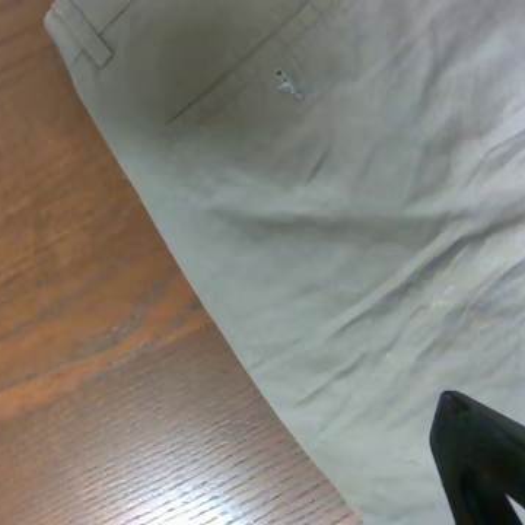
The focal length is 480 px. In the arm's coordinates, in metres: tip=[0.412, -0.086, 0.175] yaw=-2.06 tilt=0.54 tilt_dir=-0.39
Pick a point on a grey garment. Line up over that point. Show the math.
Grey garment: at (409, 216)
Going straight down, the gripper lands at: (216, 353)
Error right in the picture ≈ 0.103 m
Error up in the picture ≈ 0.074 m
Picture right, in the arm's axes = (cos(yaw), sin(yaw)) = (cos(-2.06), sin(-2.06)) = (-0.470, -0.883)
Picture up, in the arm's axes = (-sin(yaw), cos(yaw)) = (0.883, -0.470)
Move = error right * picture right + error up * picture up = 0.103 * (-0.470, -0.883) + 0.074 * (0.883, -0.470) = (0.017, -0.126) m
Target = tip + move = (0.412, -0.086) + (0.017, -0.126) = (0.429, -0.212) m
Length of the move = sqrt(0.017^2 + (-0.126)^2) = 0.127 m
Lined up before the move (within 0.02 m)? 0.127 >= 0.02, so no
